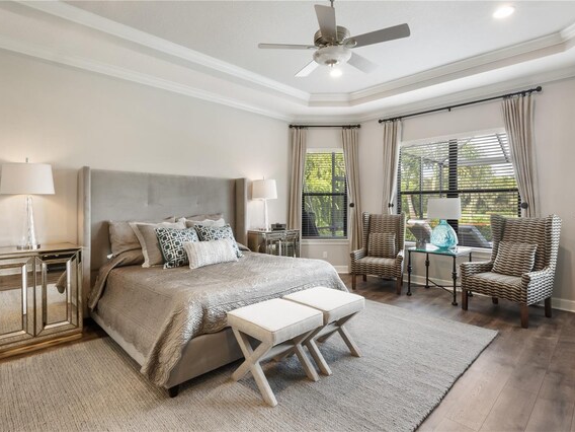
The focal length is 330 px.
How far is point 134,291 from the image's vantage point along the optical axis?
2.69 metres

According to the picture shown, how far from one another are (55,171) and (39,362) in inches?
72.4

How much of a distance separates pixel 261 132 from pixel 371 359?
3959mm

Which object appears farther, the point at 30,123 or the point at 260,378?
the point at 30,123

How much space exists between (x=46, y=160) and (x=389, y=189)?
15.4 feet

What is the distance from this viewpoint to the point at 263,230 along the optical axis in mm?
5053

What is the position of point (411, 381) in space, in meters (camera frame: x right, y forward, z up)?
(0.88, 2.32, -1.18)

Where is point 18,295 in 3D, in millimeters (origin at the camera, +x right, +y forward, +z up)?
(-2283, 2750, -675)

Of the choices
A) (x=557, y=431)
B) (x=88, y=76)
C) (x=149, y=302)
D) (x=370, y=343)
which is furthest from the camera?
(x=88, y=76)

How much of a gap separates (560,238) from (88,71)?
5.81 m

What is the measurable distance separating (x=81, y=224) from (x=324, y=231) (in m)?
3.90

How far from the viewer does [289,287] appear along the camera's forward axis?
2865 millimetres

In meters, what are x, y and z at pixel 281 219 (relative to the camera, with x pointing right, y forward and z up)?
(-0.10, 5.83, -0.06)

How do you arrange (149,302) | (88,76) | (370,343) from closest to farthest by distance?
(149,302) → (370,343) → (88,76)

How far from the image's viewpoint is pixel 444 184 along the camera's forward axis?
4999 millimetres

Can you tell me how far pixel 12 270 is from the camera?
2709 millimetres

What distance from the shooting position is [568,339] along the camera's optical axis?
3.05 m

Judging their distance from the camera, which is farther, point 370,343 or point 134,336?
point 370,343

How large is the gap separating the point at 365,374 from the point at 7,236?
344 centimetres

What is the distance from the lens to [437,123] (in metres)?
5.01

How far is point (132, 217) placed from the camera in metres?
3.75

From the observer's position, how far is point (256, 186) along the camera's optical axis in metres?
5.08

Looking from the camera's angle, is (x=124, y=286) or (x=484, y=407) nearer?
(x=484, y=407)
